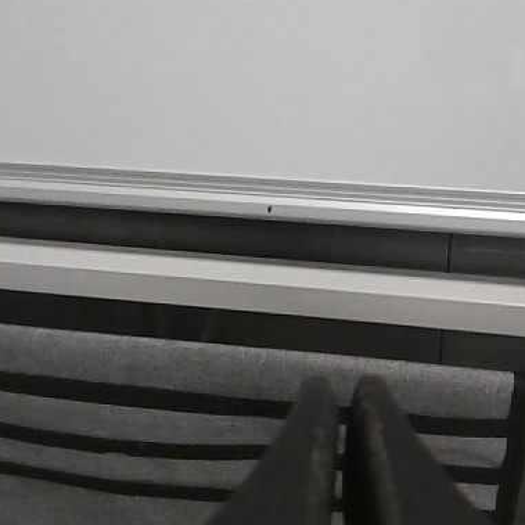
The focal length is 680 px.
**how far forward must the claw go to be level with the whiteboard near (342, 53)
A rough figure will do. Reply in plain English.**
15 cm forward.

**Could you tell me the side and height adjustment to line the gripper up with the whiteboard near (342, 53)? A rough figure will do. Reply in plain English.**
The move is 0 cm right and 5 cm up.

